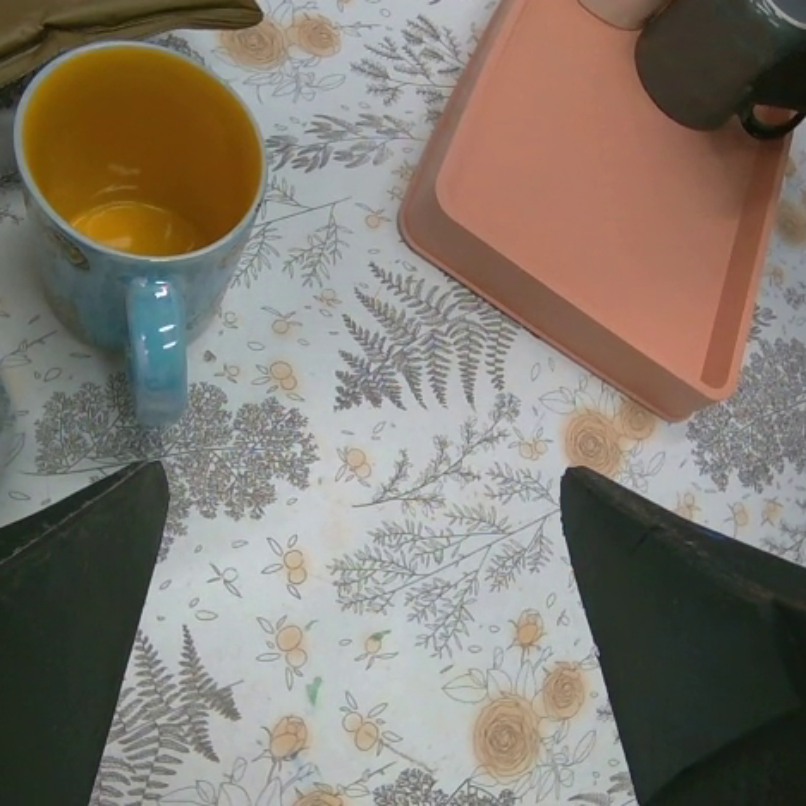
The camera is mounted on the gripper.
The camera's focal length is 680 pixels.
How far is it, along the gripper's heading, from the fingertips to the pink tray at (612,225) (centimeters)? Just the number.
28.5
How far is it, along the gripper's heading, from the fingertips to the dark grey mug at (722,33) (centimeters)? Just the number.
36.6
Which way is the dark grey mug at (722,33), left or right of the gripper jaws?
right
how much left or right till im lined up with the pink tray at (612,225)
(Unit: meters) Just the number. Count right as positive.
+0.158
